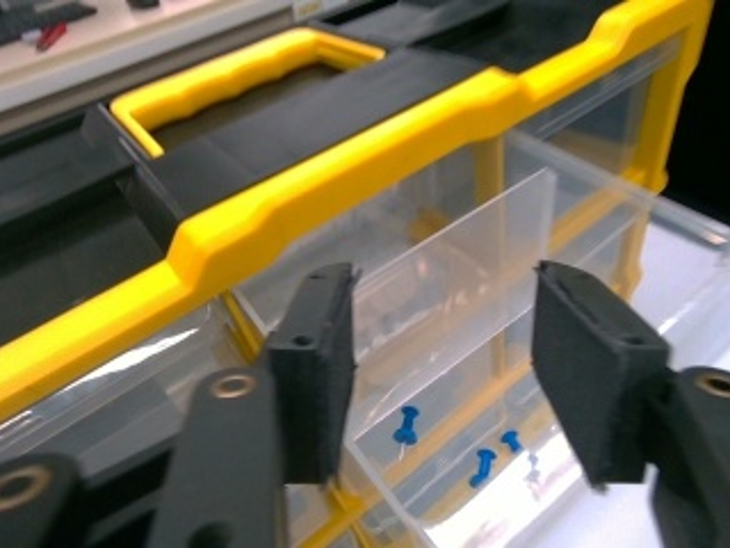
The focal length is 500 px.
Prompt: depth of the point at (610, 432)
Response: The point at (610, 432) sits about 0.074m away.

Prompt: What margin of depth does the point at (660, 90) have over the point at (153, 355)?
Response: Looks like 0.103m.

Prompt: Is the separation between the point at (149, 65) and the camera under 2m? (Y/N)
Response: Y

